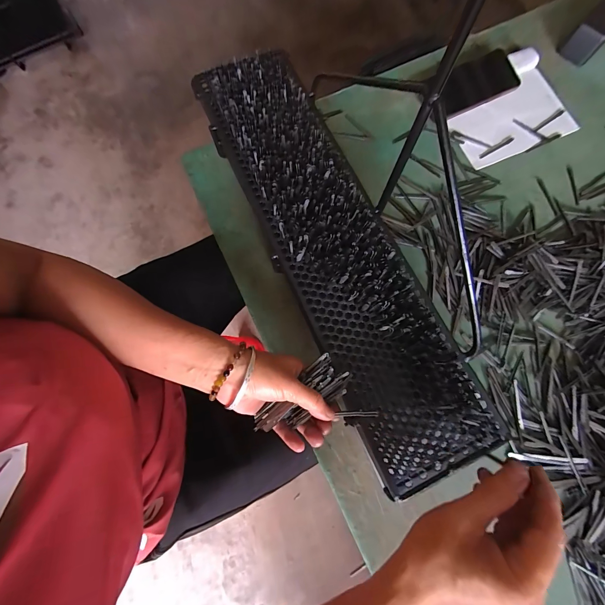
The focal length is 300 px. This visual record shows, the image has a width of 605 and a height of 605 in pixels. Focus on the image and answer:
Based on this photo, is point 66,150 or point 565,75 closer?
point 565,75

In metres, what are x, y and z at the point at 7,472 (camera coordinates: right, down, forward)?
(-0.174, 0.100, 0.175)

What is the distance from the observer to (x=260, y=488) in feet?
1.389

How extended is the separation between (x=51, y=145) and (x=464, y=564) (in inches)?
68.57

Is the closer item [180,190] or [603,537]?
[603,537]

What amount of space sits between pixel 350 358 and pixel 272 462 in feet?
0.660

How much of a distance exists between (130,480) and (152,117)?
1429 millimetres

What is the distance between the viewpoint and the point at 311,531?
2.907ft

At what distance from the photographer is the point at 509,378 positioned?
0.393 m

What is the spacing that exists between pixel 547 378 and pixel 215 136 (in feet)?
1.864

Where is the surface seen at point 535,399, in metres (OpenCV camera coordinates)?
(0.303, 0.126, 0.386)

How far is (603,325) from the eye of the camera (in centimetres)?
40.1

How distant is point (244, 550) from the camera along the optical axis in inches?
34.75

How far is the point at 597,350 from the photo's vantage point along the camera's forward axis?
0.397 meters

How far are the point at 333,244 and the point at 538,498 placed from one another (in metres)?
0.282

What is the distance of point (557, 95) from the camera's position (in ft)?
1.674

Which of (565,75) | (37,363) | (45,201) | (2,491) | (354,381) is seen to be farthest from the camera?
(45,201)

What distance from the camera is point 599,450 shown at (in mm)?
365

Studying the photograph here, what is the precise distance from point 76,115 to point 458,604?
1799mm

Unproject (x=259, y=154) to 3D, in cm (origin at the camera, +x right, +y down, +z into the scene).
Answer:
(-5.6, -19.2, 38.5)

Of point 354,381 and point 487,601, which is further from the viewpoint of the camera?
point 354,381

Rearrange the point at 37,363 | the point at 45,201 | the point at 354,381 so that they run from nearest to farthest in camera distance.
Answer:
1. the point at 37,363
2. the point at 354,381
3. the point at 45,201

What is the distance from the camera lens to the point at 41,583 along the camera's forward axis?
0.538ft
